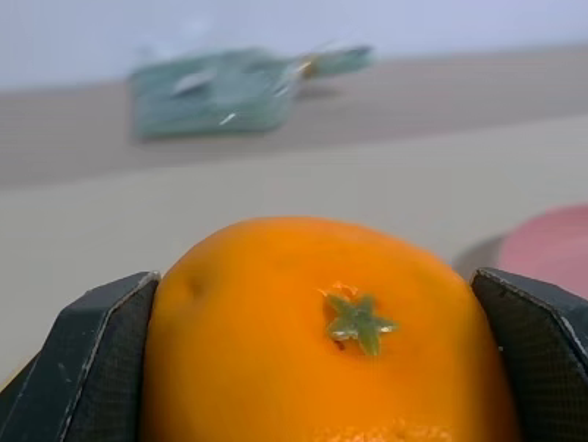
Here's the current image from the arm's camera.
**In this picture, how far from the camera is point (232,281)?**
Somewhere near 0.084m.

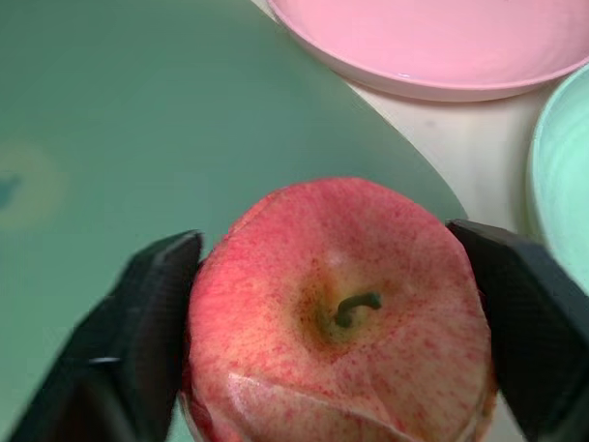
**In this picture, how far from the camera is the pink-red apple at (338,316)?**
Somewhere near 0.072m.

